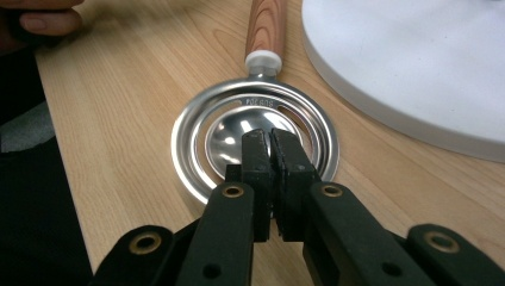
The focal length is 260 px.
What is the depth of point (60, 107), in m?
0.175
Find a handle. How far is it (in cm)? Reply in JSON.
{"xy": [272, 42], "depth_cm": 14.2}
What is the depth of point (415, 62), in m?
0.126
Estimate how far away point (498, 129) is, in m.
0.099
